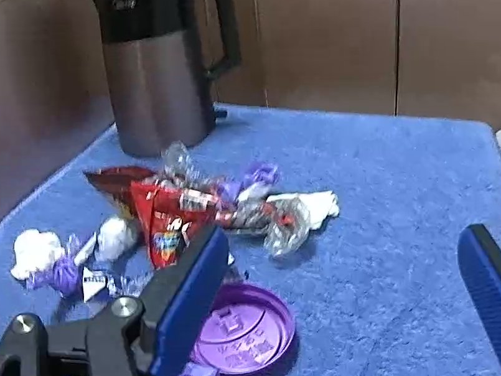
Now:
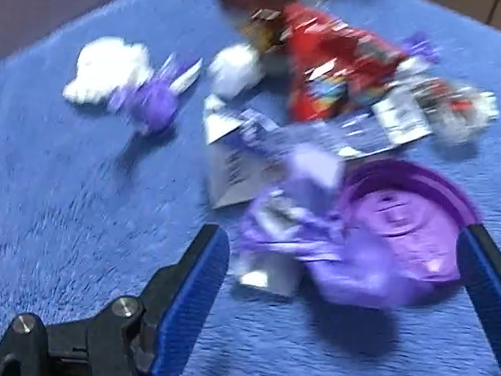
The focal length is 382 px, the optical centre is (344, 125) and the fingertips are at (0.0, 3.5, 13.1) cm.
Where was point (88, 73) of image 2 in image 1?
[23, 259]
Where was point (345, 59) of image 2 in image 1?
[175, 214]
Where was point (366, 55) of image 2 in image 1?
[188, 207]
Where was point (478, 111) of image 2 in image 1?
[303, 218]
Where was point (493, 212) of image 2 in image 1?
[322, 304]
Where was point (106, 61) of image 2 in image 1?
[31, 248]
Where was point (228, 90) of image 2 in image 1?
[110, 256]
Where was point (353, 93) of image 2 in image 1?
[186, 239]
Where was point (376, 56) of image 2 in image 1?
[195, 206]
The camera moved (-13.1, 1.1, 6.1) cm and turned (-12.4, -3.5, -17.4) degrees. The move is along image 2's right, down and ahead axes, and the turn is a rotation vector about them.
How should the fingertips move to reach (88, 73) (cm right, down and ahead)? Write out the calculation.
Same point in image 1: (23, 259)
Lens distortion: too large to triangulate
Estimated depth ≈ 23.2 cm
Right of the camera ≈ -18.6 cm
Down from the camera ≈ -3.8 cm
From the fingertips = (right, down, depth) - fingertips = (-18.6, -3.8, 23.2) - (0.0, 3.5, 13.1) = (-18.6, -7.3, 10.1) cm
Between the fingers? no
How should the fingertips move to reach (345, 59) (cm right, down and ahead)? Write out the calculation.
Same point in image 1: (175, 214)
Lens distortion: too large to triangulate
Estimated depth ≈ 24.6 cm
Right of the camera = (x - centre x) * depth / focal length = (345 - 344) * 24.6 / 382 = 0.1 cm
Down from the camera = (y - centre y) * depth / focal length = (59 - 125) * 24.6 / 382 = -4.3 cm
From the fingertips = (right, down, depth) - fingertips = (0.1, -4.3, 24.6) - (0.0, 3.5, 13.1) = (0.1, -7.8, 11.5) cm
Between the fingers? no
